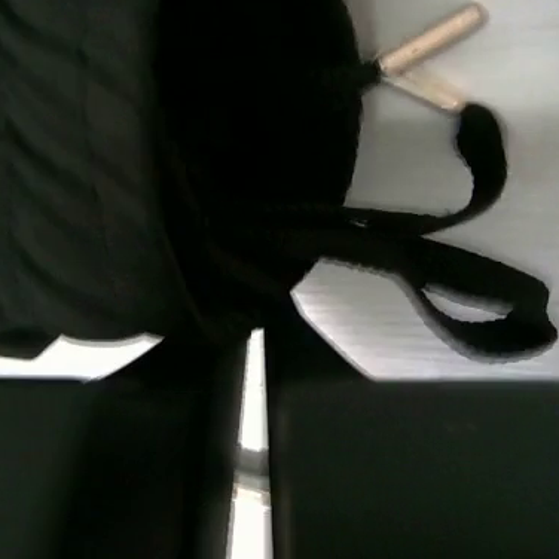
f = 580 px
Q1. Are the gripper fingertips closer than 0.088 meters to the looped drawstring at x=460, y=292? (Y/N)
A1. Y

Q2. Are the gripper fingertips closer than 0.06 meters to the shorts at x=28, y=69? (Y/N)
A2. N

